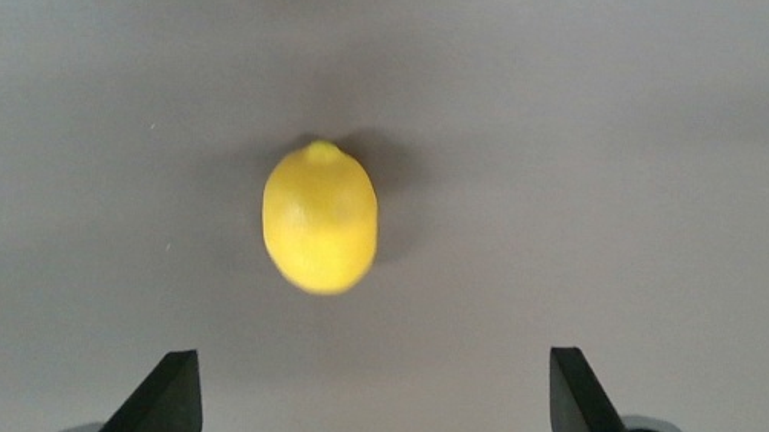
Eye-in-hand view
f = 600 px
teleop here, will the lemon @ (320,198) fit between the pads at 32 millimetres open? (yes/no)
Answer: no
